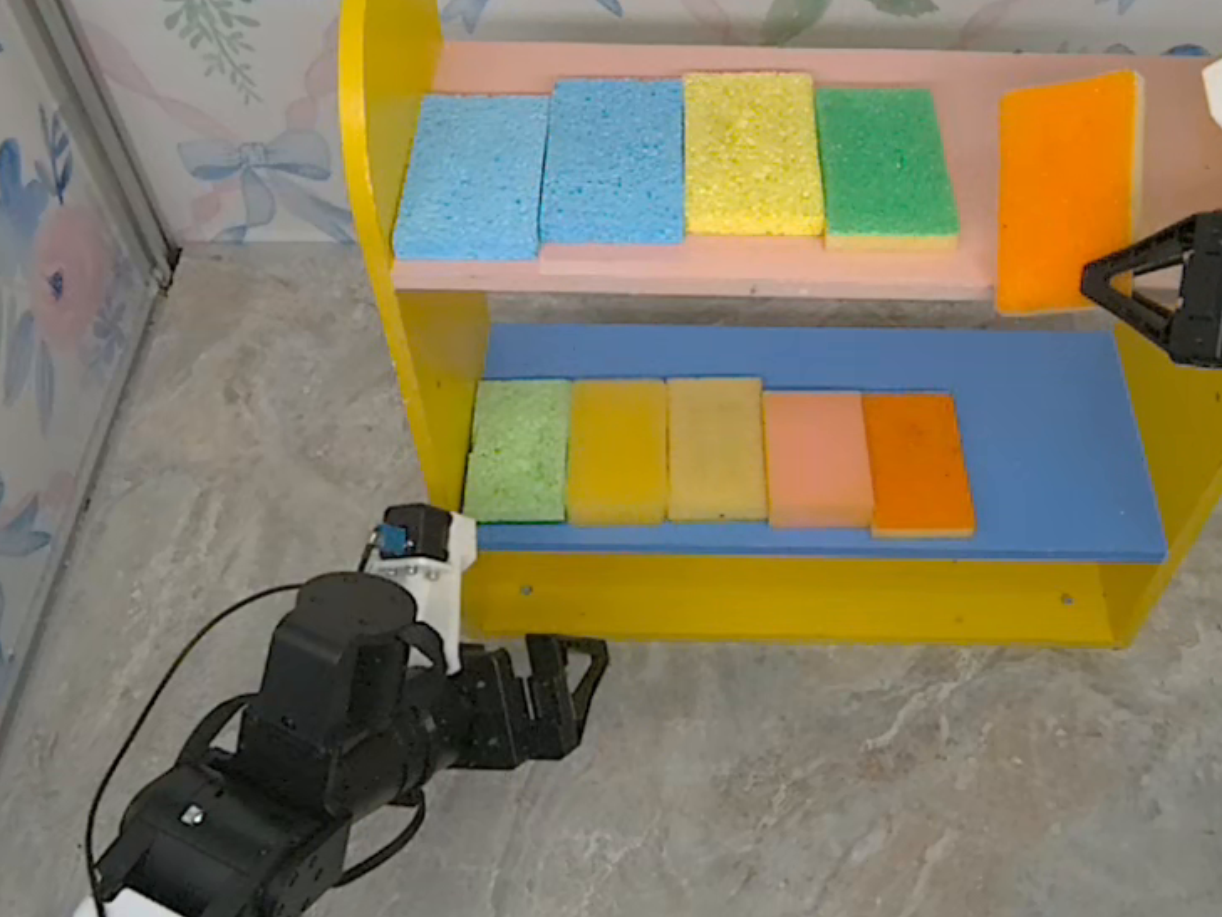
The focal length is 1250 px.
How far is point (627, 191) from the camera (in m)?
0.672
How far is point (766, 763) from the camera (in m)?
0.910
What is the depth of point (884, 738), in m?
0.924
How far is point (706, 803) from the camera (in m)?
0.895
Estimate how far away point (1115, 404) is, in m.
0.936
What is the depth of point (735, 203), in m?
0.667
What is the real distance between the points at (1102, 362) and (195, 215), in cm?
86.7
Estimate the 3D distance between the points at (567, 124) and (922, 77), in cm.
21.9
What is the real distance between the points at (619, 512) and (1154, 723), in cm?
43.2
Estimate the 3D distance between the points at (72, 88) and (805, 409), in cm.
69.2
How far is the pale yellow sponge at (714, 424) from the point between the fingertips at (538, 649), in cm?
21.3
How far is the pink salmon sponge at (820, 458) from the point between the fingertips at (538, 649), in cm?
23.6
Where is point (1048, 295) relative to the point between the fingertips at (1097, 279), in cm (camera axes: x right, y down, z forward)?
-2.3, 0.8, 0.5
